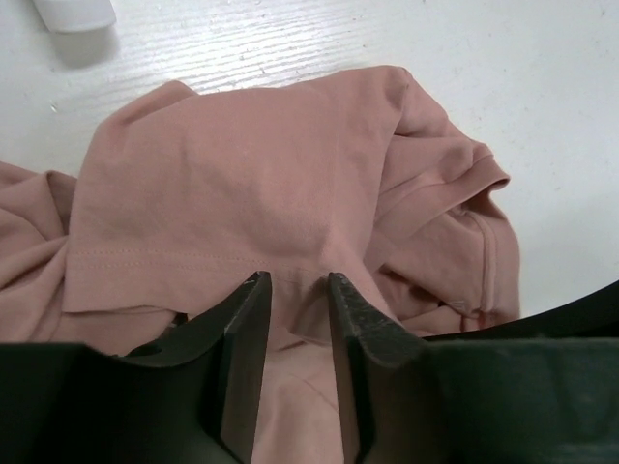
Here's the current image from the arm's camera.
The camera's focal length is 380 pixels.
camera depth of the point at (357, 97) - 21.6 centimeters
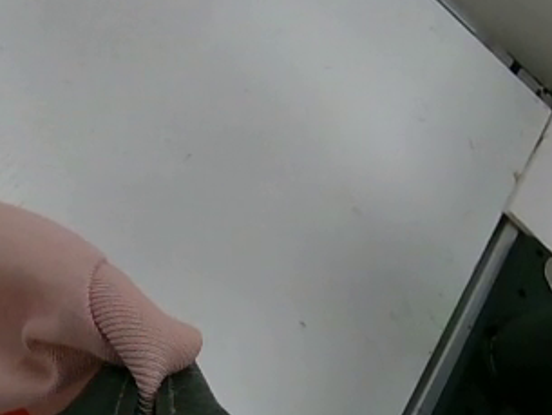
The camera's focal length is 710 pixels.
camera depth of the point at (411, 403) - 39.5 centimeters
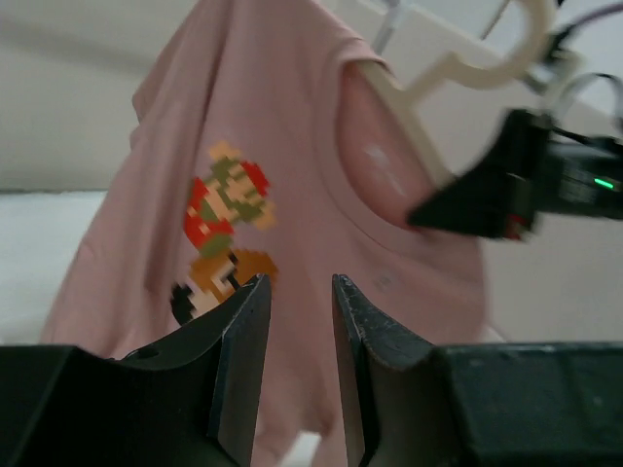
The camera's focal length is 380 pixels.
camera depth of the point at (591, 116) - 57.5 centimeters
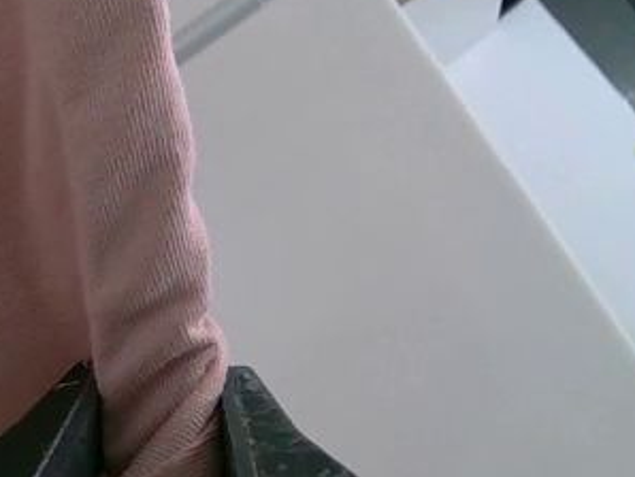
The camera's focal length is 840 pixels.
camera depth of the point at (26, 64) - 12.9 centimeters
